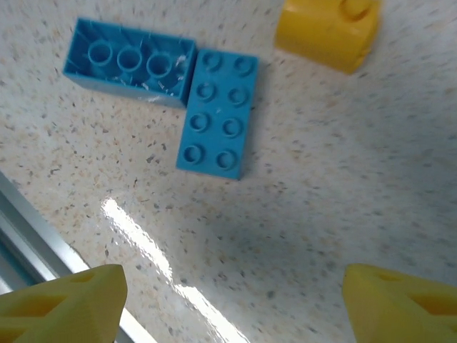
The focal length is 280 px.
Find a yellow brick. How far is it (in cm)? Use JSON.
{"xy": [328, 29], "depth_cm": 13.4}
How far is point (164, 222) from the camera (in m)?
0.156
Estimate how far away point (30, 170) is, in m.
0.163
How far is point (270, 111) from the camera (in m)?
0.158
